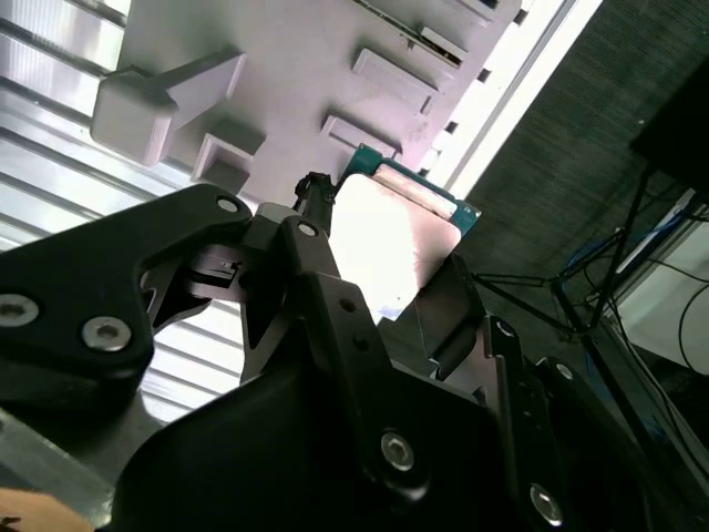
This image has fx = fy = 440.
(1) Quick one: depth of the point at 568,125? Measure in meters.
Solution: 1.116 meters or so.
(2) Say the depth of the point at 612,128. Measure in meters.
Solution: Roughly 1.114 meters from the viewpoint.
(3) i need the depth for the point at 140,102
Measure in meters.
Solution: 0.174 meters, roughly.
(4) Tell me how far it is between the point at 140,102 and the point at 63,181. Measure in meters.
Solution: About 0.233 meters apart.
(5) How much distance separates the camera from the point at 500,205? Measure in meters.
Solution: Estimated at 1.245 meters.
